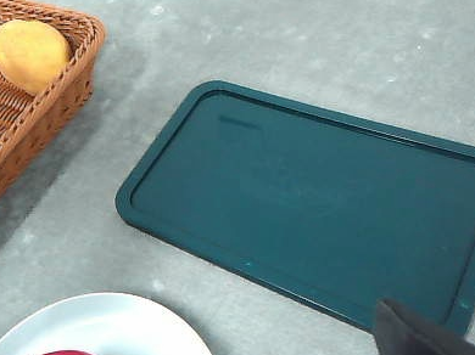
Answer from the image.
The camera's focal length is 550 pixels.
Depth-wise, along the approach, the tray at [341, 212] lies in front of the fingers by 26 cm.
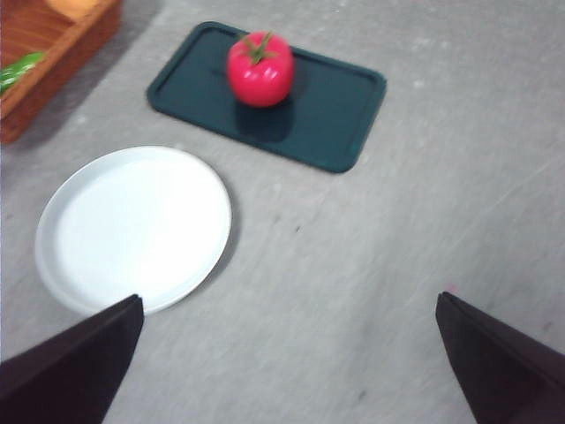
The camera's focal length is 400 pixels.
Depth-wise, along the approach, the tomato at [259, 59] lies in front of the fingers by 35 cm.
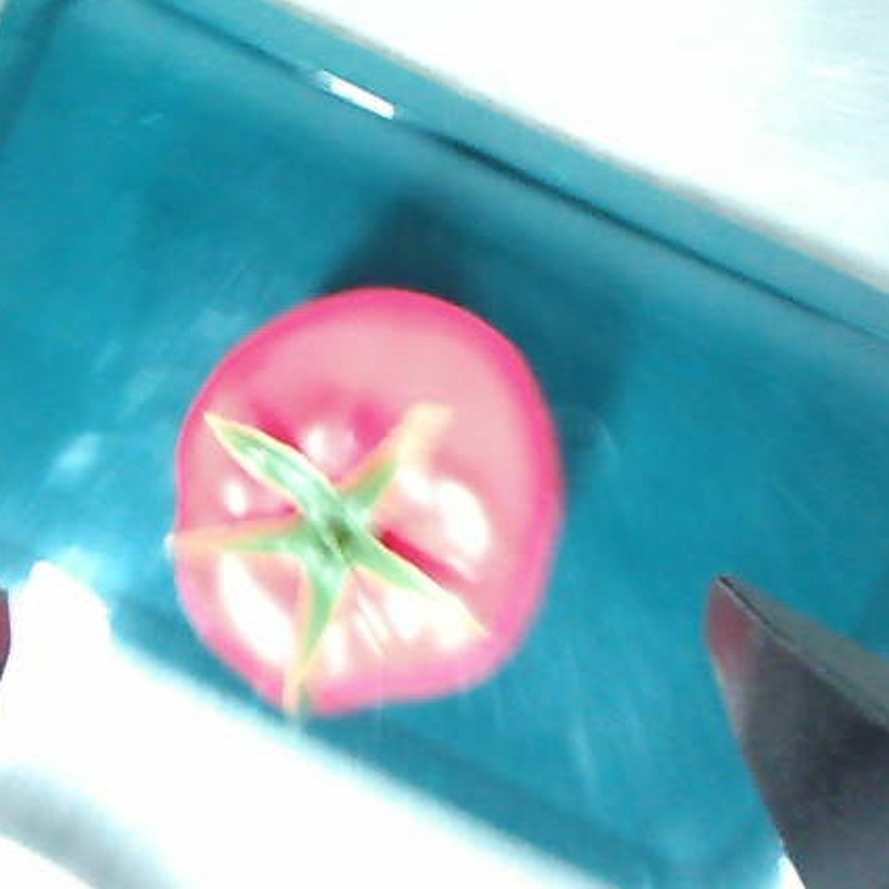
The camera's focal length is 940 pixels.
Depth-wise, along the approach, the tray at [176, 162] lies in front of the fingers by 13 cm.
